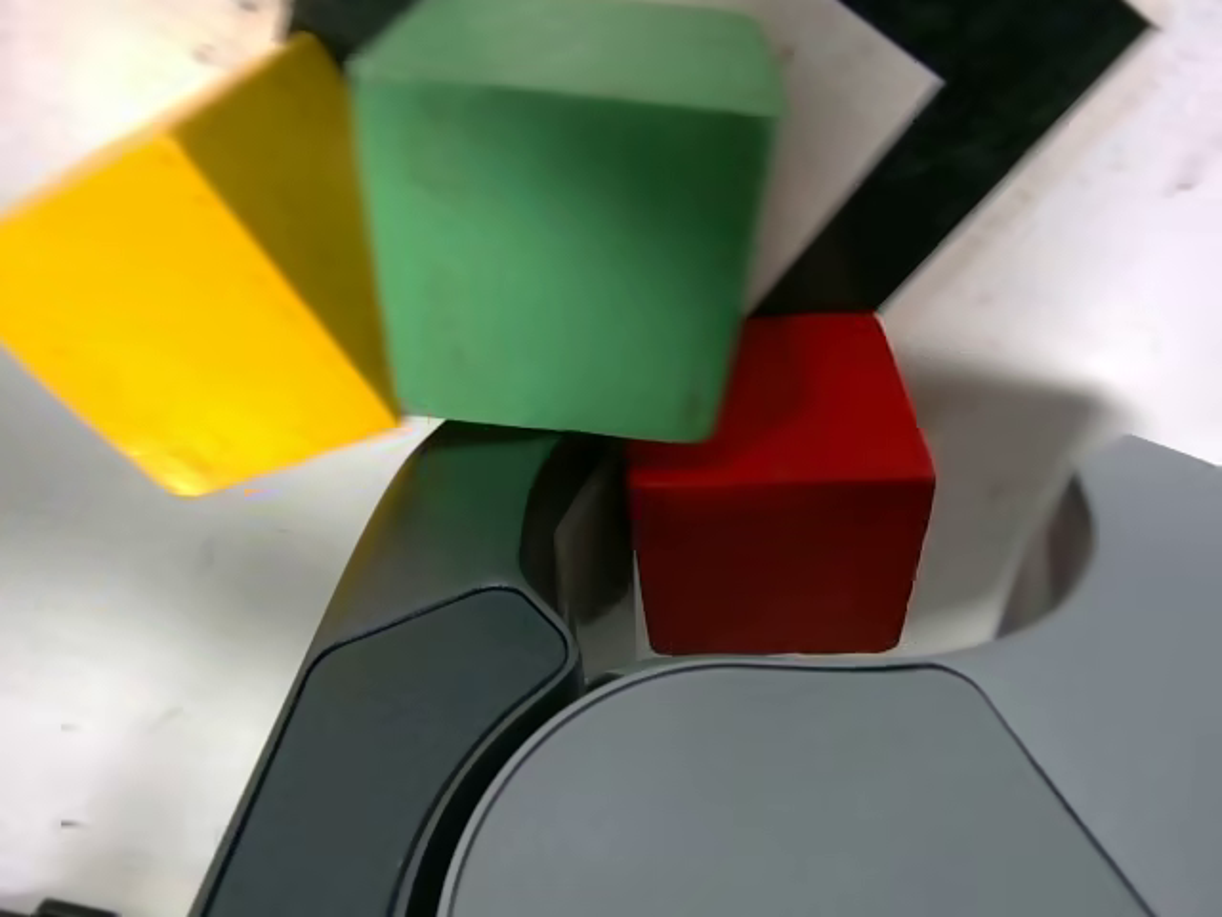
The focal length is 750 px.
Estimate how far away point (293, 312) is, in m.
0.081
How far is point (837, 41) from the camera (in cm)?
9.4
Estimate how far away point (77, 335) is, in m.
0.084
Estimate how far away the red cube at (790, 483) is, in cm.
9.3
